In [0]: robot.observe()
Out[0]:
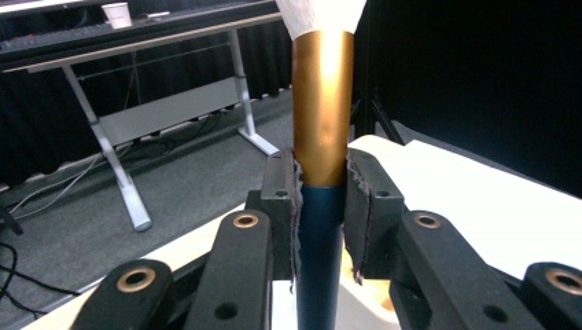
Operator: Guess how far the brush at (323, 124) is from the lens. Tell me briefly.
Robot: Maybe 0.09 m.
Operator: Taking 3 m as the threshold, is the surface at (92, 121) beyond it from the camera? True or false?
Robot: False.
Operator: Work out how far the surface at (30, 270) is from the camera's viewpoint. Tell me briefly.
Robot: 1.18 m or so.
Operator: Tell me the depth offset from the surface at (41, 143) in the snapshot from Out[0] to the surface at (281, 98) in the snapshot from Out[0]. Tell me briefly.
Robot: By about 0.71 m.
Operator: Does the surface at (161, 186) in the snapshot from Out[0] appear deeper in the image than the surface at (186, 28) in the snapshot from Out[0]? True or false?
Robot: True.
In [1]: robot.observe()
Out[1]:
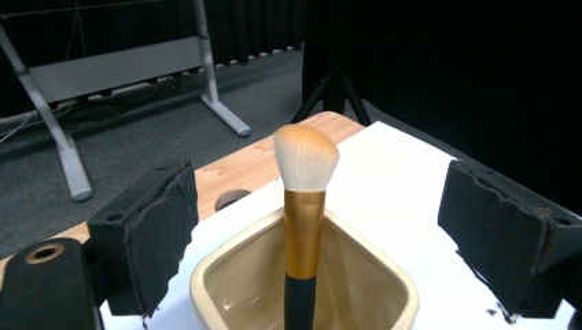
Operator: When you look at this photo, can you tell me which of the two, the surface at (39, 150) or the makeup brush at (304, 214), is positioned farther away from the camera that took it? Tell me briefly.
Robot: The surface at (39, 150), it's more distant.
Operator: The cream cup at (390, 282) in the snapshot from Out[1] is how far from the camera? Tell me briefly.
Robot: Its depth is about 0.14 m.
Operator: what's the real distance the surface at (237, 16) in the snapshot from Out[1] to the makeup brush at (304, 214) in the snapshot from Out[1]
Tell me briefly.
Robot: Best guess: 2.17 m.
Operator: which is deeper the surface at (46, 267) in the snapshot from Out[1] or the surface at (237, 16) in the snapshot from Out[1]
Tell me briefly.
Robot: The surface at (237, 16) in the snapshot from Out[1] is more distant.
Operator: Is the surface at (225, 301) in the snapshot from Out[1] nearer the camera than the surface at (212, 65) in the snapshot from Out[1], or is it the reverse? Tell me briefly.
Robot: The surface at (225, 301) in the snapshot from Out[1].
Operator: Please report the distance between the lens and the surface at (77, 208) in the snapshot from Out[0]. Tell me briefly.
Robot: It's about 1.47 m away.
